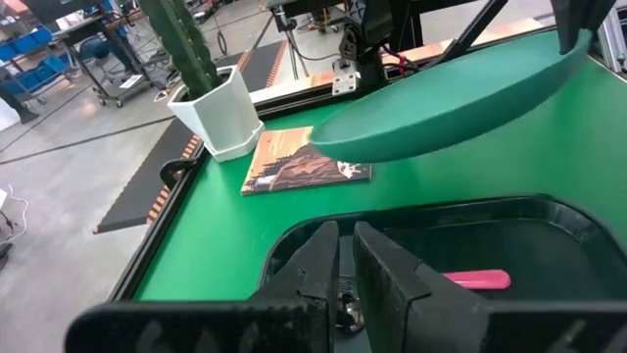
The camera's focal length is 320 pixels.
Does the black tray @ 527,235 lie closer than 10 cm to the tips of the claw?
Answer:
nope
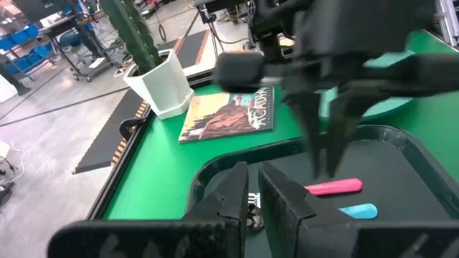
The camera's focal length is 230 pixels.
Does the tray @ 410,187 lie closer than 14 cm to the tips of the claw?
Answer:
nope
